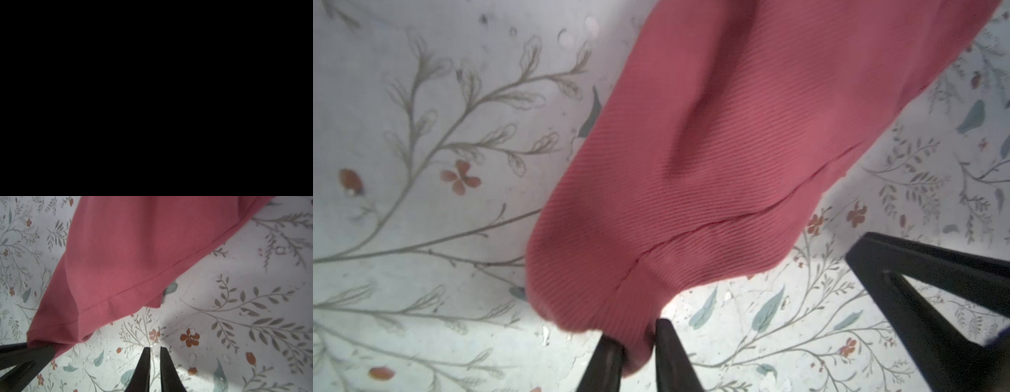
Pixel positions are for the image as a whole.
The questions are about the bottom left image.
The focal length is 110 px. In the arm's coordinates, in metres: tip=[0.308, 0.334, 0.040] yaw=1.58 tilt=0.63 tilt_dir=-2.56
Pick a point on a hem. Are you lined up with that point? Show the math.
Hem: pixel (146, 292)
Where the gripper would land if it went straight down: (161, 344)
Offset right in the image ≈ -0.006 m
Offset up in the image ≈ 0.050 m
Image right, in the arm's axes = (cos(yaw), sin(yaw)) = (cos(1.58), sin(1.58)) = (-0.009, 1.000)
Image up, in the arm's axes = (-sin(yaw), cos(yaw)) = (-1.000, -0.009)
Move = offset right × image right + offset up × image up = -0.006 × (-0.009, 1.000) + 0.050 × (-1.000, -0.009) = (-0.050, -0.006) m
New position = tip + move = (0.308, 0.334) + (-0.050, -0.006) = (0.258, 0.328) m
Length of the move = √((-0.050)² + (-0.006)²) = 0.050 m
Lined up (within 0.02 m)? 0.050 ≥ 0.02, so no
